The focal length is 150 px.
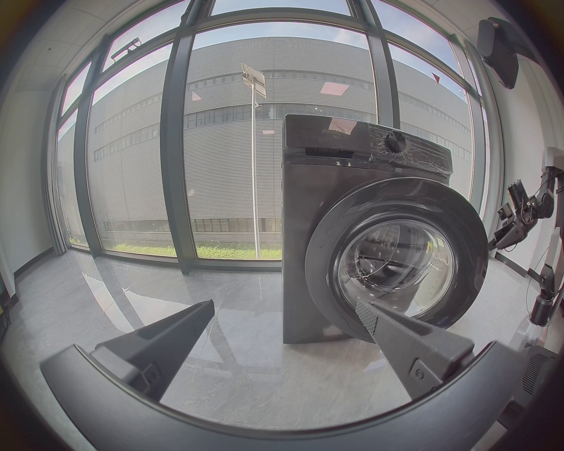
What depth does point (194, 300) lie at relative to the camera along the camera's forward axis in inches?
31.62

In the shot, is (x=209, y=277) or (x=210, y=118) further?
(x=209, y=277)

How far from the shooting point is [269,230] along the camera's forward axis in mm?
1093

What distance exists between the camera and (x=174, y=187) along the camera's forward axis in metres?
0.879

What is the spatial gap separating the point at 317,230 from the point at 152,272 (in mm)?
1398

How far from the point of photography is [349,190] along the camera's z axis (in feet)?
1.181

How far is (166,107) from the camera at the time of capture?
0.672m

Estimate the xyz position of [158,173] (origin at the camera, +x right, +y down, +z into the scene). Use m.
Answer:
(-0.943, -0.402, 0.936)

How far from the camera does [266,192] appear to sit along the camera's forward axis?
1009 millimetres

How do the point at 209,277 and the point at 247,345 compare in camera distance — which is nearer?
the point at 247,345

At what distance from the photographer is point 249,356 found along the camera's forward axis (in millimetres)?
513

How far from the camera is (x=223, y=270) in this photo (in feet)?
3.664

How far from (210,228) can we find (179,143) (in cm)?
66.6

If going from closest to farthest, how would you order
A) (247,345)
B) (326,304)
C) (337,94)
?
(326,304)
(247,345)
(337,94)

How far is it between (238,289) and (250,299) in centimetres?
12.6

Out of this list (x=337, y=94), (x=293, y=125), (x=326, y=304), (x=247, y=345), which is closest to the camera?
(x=293, y=125)

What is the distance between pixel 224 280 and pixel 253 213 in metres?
0.522

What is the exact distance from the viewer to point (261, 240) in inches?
44.05

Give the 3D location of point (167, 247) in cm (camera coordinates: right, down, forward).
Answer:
(-99.4, 19.1, 113.2)

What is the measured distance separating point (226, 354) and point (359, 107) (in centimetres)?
161.3

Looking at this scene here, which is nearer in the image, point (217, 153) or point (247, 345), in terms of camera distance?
point (247, 345)

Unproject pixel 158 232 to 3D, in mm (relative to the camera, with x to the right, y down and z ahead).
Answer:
(-1059, 59, 1088)

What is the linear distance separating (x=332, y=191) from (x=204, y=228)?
102.6 cm
